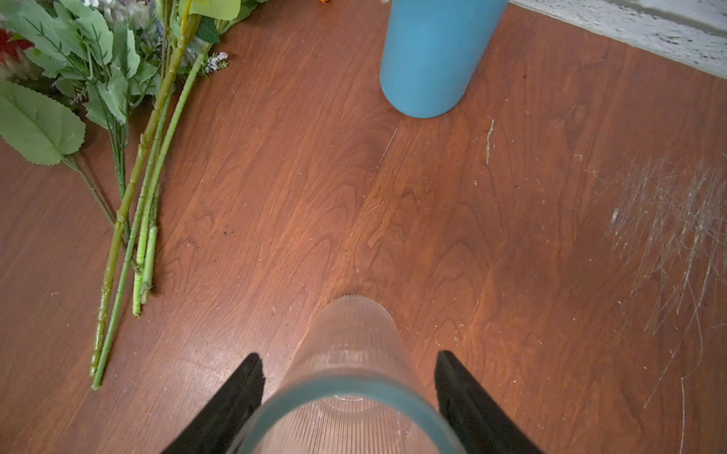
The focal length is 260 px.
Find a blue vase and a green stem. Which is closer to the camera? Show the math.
Blue vase: pixel (437, 33), depth ≈ 19.9 cm
Green stem: pixel (104, 339), depth ≈ 26.6 cm
Comparison: 19.9 < 26.6
Closer: blue vase
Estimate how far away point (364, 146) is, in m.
0.297
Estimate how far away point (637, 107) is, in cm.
28.9
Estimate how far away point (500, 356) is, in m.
0.244
